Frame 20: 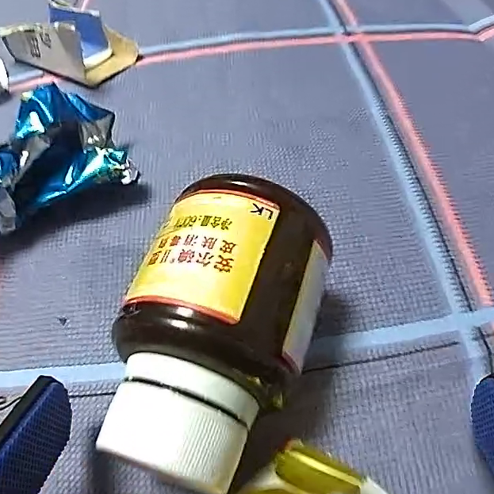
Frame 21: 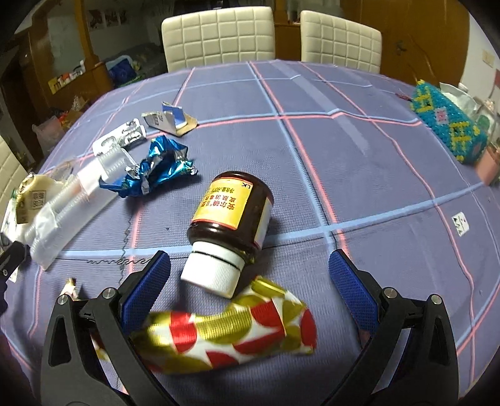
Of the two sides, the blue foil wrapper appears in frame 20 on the left.
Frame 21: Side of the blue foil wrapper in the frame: left.
